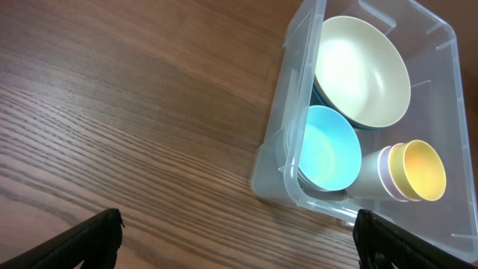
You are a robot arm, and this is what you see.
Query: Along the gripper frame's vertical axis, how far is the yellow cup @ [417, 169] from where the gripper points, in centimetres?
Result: 10.5 down
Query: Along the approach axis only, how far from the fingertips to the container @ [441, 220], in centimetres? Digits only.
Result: 17.2
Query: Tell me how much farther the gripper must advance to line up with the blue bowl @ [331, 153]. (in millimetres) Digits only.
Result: 252
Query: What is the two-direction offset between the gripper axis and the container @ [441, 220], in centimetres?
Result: 27.5 right, then 17.5 down
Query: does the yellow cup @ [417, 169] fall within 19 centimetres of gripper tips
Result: No
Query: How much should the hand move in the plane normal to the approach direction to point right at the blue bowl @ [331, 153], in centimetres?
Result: 14.2 right, then 11.7 down
